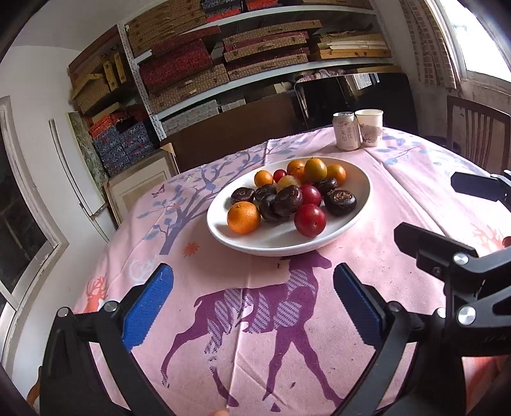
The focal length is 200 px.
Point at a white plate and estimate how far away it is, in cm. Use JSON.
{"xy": [272, 240], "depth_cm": 25.2}
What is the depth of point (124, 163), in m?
1.26
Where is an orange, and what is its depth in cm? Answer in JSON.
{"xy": [243, 217], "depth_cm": 25.9}
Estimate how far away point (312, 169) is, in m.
0.28
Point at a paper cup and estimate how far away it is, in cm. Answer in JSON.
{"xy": [369, 119], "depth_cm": 35.9}
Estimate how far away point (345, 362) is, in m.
0.11
